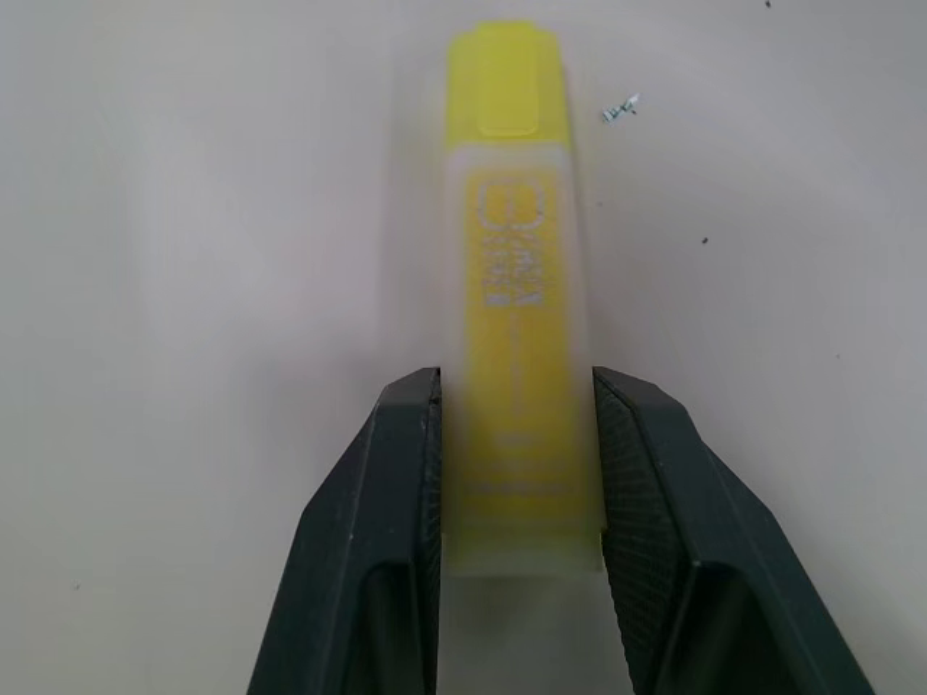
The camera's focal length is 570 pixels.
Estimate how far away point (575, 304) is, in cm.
8.7
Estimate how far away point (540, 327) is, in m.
0.085
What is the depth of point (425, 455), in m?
0.068
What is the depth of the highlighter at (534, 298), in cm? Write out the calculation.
Actual span: about 2.1 cm
Edges: (446, 299), (585, 298)
Span in the image = sqrt((585 - 446)^2 + (299 - 298)^2) = 139 px
Depth = focal length * actual span / span in the image = 570 * 2.1 / 139 = 8.6 cm
